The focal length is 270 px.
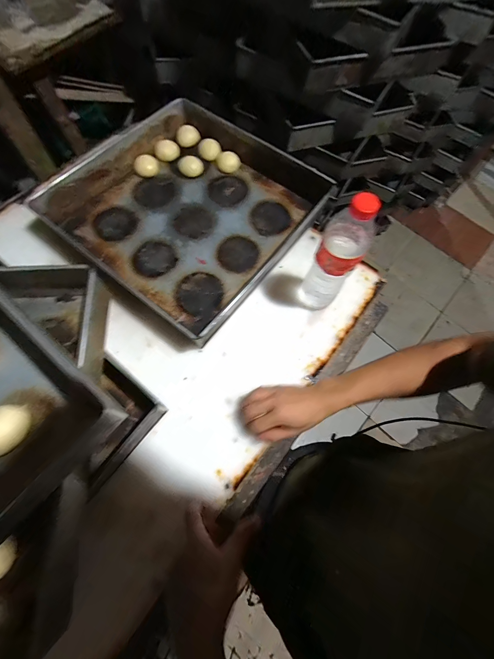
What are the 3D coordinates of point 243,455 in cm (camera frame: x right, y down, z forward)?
(-0.6, 19.5, 42.5)

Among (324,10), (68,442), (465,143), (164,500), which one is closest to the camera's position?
(68,442)

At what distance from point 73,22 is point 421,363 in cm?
138.5

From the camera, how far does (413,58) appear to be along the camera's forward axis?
0.641 m

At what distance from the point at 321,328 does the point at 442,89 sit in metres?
1.093

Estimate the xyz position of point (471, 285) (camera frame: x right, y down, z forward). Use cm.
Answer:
(131.7, -25.6, 160.6)

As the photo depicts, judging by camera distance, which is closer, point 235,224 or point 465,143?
point 235,224

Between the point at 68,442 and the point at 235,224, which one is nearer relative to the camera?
the point at 68,442

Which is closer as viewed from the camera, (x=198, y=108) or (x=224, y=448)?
(x=224, y=448)

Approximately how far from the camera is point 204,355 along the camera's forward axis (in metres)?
0.478

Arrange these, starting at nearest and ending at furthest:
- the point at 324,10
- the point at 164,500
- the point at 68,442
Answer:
1. the point at 68,442
2. the point at 164,500
3. the point at 324,10

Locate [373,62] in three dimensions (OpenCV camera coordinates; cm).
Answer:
(29.8, -63.0, 64.8)

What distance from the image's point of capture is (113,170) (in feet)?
1.891

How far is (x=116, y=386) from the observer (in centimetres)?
45.2

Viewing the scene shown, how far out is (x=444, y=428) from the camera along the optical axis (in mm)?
1288

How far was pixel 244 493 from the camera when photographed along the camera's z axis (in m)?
0.420

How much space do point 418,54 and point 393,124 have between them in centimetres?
21.7

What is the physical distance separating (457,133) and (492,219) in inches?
34.63

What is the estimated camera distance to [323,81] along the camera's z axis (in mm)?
654

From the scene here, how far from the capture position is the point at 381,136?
0.896 metres

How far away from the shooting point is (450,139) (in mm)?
1222

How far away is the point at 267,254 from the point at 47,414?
43.4cm

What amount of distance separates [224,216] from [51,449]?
49.8 cm
